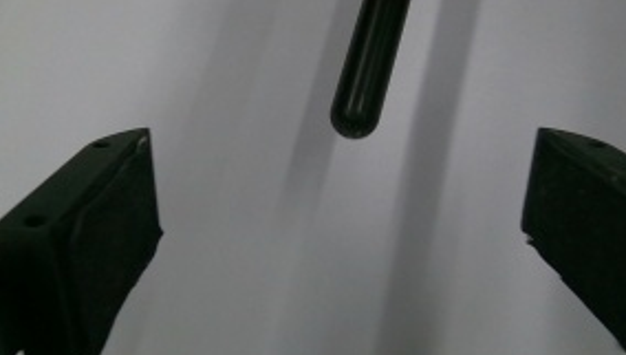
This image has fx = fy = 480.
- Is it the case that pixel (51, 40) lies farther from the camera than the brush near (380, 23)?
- Yes.
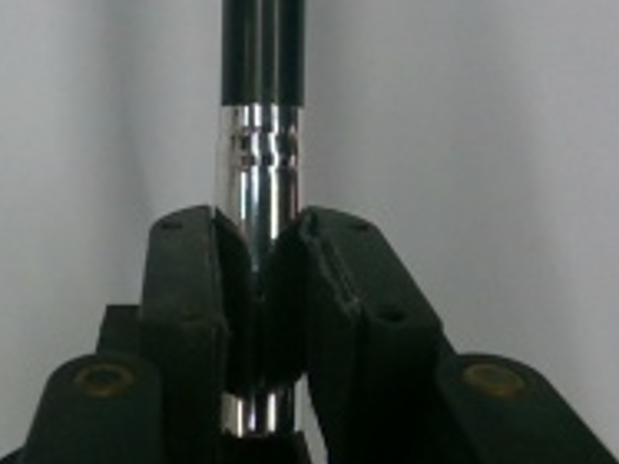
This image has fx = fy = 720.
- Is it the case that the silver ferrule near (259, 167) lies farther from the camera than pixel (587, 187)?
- No.
